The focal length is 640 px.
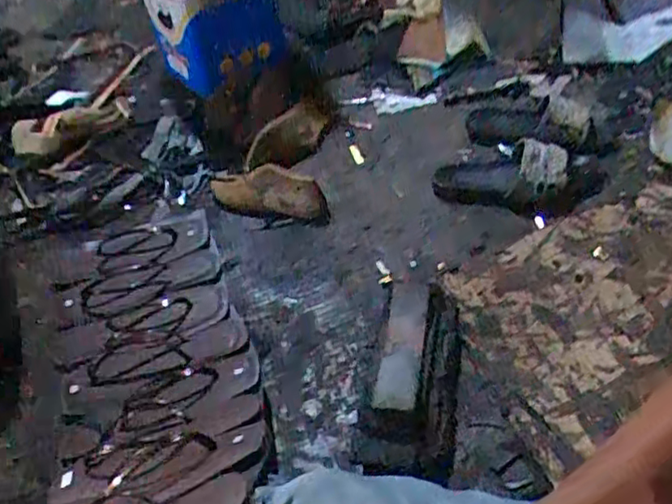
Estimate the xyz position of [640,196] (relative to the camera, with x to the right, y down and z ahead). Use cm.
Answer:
(48.2, -8.7, 100.8)

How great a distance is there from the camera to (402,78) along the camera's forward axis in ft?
4.732

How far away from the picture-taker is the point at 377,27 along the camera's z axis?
1.581m

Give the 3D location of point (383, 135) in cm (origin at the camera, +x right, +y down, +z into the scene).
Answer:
(10.4, -25.3, 138.1)

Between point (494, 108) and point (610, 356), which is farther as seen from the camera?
point (494, 108)

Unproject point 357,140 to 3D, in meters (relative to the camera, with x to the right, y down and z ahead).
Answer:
(0.043, -0.229, 1.305)

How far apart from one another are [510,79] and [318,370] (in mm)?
779

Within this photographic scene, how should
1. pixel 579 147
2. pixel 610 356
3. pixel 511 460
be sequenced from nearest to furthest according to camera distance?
pixel 511 460 < pixel 610 356 < pixel 579 147

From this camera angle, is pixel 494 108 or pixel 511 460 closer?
pixel 511 460

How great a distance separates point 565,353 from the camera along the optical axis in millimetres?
838

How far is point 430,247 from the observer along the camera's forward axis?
102.9 cm

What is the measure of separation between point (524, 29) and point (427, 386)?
92.8 cm

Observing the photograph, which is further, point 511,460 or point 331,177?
point 331,177

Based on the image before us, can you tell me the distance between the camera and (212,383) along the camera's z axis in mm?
828

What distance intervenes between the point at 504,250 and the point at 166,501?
0.625m

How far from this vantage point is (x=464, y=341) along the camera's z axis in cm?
85.8

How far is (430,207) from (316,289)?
0.238 metres

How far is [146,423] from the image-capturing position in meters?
0.784

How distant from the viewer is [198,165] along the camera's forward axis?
3.924 feet

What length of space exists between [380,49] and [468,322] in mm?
864

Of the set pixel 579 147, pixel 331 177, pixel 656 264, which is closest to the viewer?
pixel 656 264

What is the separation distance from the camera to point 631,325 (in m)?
0.846

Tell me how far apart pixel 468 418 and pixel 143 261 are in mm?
547
